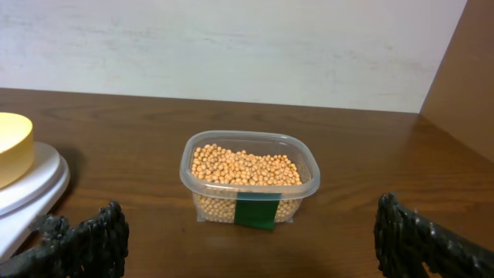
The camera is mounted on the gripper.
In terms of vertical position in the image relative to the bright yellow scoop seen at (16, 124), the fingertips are further down.
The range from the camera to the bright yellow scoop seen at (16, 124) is 29.6 centimeters.
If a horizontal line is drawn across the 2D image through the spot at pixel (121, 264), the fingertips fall above it.
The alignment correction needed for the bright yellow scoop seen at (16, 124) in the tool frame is 27.3 centimeters left and 3.8 centimeters down.
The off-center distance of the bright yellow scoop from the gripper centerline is 27.3 centimeters left.
